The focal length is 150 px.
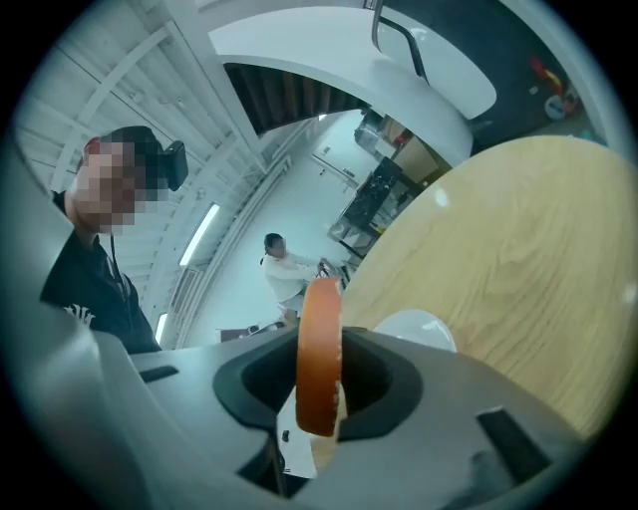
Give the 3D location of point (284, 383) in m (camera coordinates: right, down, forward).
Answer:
(-0.020, 0.077, 0.071)

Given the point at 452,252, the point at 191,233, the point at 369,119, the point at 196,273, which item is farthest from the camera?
the point at 196,273

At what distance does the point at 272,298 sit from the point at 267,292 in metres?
0.18

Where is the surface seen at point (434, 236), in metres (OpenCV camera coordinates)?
(0.207, -0.031, 0.229)

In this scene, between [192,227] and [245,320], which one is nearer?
[192,227]

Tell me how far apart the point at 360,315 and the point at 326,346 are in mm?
270

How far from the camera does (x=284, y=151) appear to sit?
2.83 m

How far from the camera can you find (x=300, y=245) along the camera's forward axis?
341.2 cm

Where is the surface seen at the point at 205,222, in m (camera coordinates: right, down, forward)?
(-1.808, -0.500, 2.071)

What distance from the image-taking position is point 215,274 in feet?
10.65

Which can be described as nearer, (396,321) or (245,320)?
(396,321)

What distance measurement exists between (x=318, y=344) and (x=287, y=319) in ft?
10.05

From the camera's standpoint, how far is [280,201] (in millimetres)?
3360

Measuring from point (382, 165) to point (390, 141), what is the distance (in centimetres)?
86.3

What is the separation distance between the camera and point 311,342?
72 mm

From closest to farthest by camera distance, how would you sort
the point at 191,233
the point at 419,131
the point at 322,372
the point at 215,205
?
the point at 322,372 < the point at 419,131 < the point at 215,205 < the point at 191,233

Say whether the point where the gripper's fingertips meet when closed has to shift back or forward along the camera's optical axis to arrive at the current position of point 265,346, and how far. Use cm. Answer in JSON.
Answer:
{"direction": "back", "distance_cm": 3.5}

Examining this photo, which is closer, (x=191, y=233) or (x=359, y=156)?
(x=191, y=233)

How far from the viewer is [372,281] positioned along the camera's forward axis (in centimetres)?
35.7

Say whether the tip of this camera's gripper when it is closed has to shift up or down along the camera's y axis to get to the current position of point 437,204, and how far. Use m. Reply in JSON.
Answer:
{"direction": "up", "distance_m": 0.157}

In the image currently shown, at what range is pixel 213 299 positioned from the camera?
3.29 meters

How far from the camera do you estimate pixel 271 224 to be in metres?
3.35

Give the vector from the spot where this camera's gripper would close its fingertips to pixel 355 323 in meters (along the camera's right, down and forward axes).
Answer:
(0.088, 0.099, 0.201)

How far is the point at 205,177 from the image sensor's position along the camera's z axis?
174.8 cm

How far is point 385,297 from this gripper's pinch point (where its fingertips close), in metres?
0.21

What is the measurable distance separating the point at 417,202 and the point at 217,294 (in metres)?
4.21

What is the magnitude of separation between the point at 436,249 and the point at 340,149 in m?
4.18
